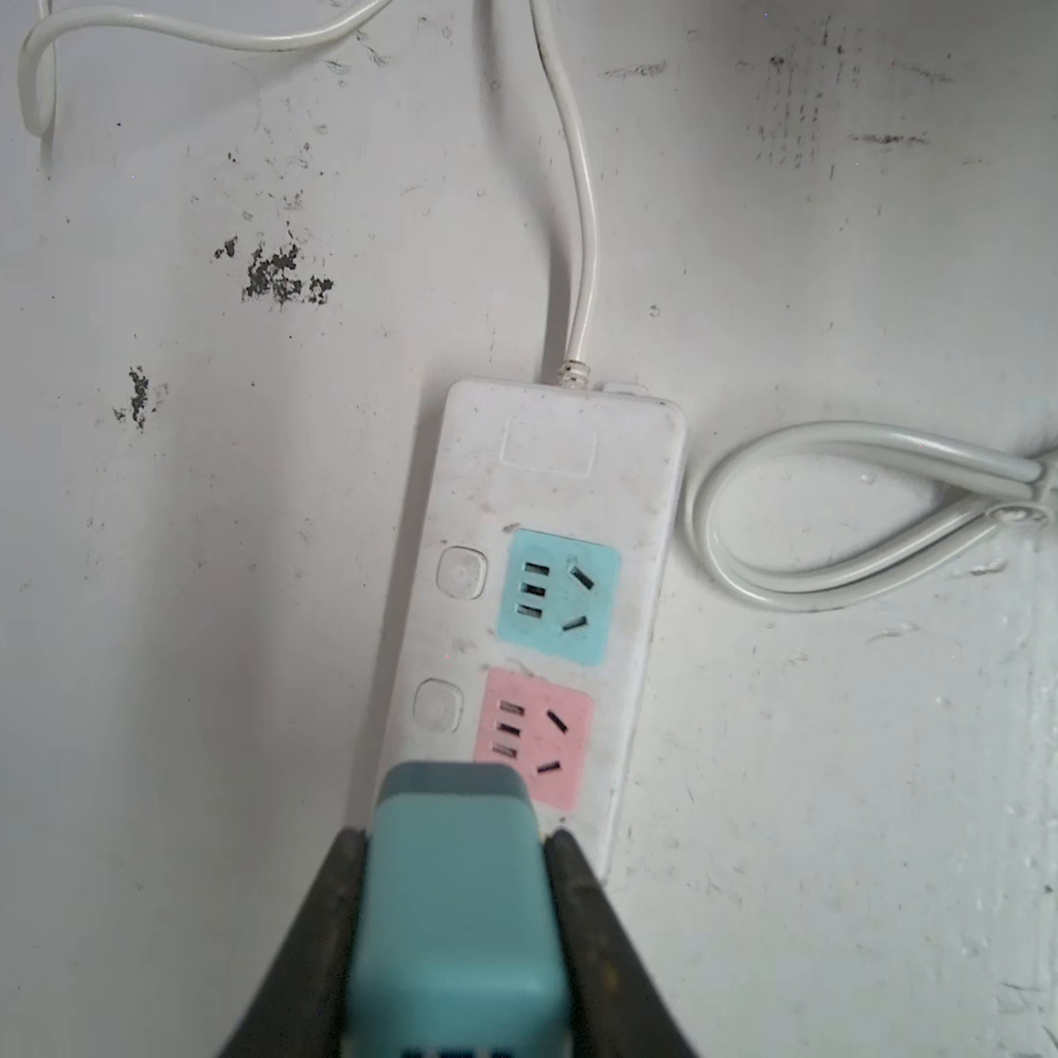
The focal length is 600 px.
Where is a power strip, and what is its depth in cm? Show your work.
Position in the image: (547, 526)
Opposite edges: (410, 596), (649, 641)
Size in the image = √((649 - 410)² + (641 - 596)²) = 243 px
True size ≈ 7.7 cm
Depth = focal length × true size / size in the image = 600 × 7.7 / 243 = 19.0 cm
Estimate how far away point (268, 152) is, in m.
0.271
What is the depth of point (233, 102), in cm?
28.0
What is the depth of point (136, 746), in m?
0.278
